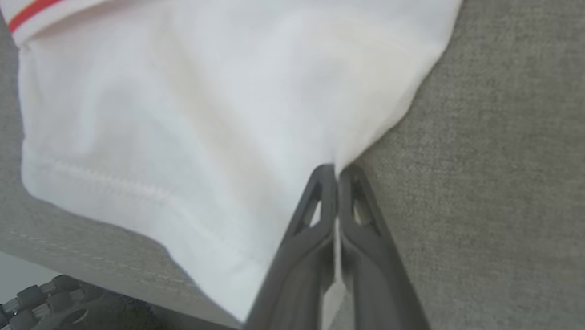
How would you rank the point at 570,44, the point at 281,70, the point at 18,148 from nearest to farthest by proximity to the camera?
the point at 570,44
the point at 281,70
the point at 18,148

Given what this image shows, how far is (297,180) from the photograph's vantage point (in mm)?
109

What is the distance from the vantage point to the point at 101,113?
129 mm

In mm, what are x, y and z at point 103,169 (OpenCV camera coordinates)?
(-61, 1, 137)

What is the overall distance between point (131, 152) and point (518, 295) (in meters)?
0.119

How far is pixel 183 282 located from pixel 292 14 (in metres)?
0.099

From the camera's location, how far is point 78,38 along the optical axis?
0.420 feet

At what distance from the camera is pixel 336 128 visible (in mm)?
100

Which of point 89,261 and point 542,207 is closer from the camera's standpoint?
point 542,207

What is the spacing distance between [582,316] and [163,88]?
128 mm

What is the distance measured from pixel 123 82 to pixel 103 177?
35mm

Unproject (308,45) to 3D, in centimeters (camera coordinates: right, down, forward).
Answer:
(0.4, -3.0, 9.8)

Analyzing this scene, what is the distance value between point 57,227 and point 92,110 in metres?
0.061

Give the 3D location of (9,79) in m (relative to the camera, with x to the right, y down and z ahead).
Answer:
(-0.106, -0.033, 0.158)

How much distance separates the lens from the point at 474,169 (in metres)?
0.094

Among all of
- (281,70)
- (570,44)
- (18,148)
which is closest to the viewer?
(570,44)

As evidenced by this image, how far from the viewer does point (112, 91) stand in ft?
0.408

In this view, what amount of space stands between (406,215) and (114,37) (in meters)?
0.101

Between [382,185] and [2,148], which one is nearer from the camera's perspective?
[382,185]

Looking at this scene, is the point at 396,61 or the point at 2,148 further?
the point at 2,148

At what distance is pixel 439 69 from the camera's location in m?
0.092

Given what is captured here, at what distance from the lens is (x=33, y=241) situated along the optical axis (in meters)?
0.173

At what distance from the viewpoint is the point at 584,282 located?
0.088m
